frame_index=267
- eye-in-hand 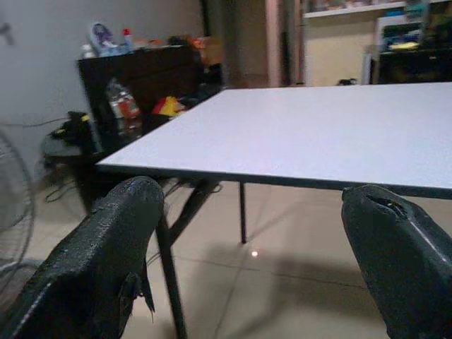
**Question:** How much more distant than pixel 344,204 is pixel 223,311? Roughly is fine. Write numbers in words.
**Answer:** Thirty-two inches.

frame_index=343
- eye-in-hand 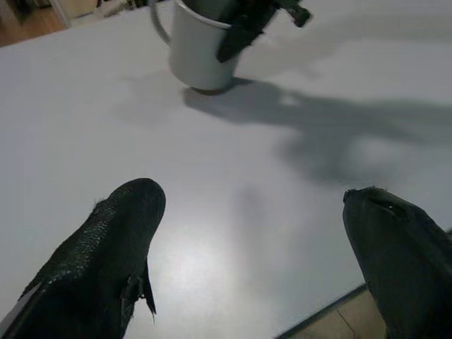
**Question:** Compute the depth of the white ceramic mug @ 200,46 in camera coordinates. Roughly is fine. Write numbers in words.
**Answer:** Eleven inches.

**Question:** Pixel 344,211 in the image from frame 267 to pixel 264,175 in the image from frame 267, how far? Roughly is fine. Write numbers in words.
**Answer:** Twelve inches.

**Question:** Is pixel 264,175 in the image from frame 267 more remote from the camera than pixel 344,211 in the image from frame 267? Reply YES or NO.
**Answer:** YES.

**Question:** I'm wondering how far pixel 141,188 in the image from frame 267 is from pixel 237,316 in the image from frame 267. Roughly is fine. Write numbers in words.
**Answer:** Thirty-six inches.

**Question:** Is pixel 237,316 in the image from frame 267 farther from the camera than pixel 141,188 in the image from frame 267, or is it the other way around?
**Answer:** Pixel 237,316 in the image from frame 267.

